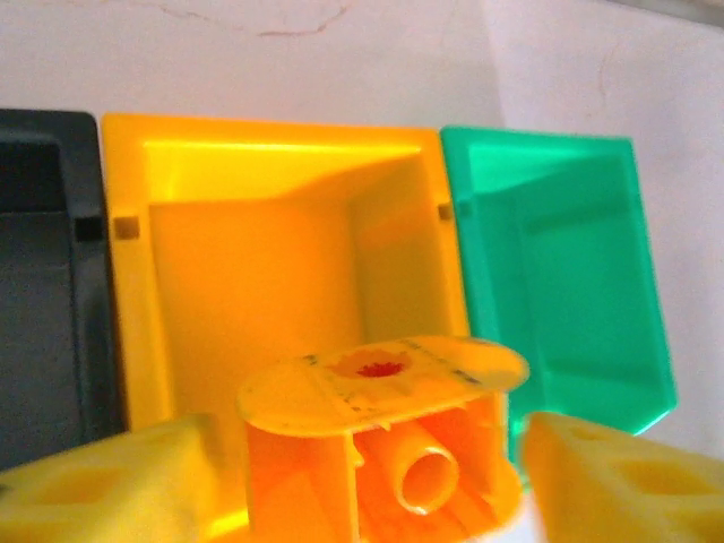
Input: Am I right that point (x=57, y=381) is closer to the camera than point (x=649, y=50), or not? (yes/no)
Output: yes
Input: Give me the direct distance from point (x=181, y=48) to point (x=220, y=20). Measure in millimeters. Roughly is fine. Tell me briefly.
Output: Looks like 26 mm.
Input: I'm checking: point (x=220, y=20) further than 500 mm from the camera? (yes/no)
Output: no
